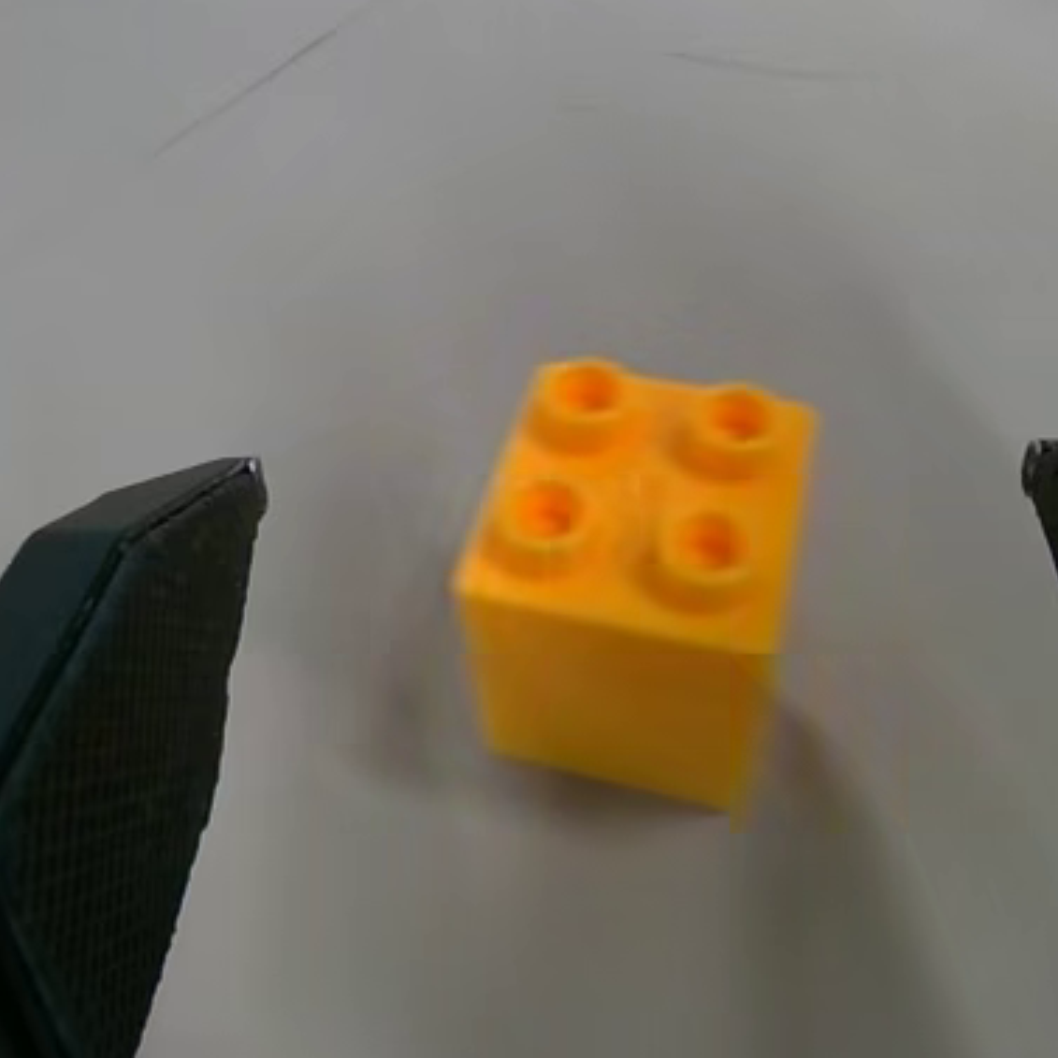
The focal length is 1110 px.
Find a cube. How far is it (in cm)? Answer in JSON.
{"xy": [641, 579], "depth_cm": 10.7}
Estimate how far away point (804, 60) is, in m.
0.223
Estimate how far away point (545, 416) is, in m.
0.117
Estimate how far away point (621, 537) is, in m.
0.110
